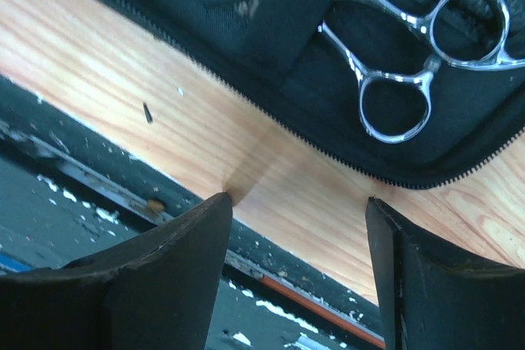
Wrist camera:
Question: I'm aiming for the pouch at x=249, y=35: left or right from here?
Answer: left

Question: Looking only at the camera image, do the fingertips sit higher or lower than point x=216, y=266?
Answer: higher

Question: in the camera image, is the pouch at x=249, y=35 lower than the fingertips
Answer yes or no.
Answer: no

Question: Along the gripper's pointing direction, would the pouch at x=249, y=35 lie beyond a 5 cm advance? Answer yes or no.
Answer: no

